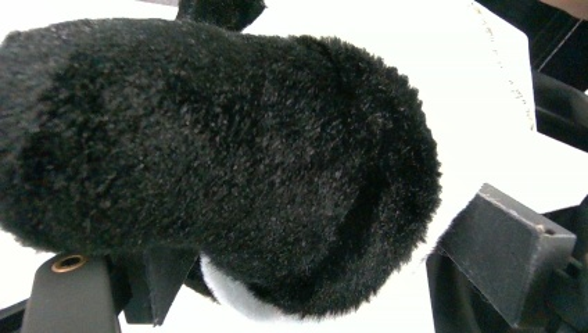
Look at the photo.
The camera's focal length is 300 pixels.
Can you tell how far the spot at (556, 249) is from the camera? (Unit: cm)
6.4 centimetres.
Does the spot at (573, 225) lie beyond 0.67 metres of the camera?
Nope.
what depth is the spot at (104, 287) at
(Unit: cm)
5.5 centimetres.
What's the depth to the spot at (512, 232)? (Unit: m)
0.070 metres.
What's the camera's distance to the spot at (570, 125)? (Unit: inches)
13.5 inches.
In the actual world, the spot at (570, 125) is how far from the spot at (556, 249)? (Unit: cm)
39.0 centimetres.
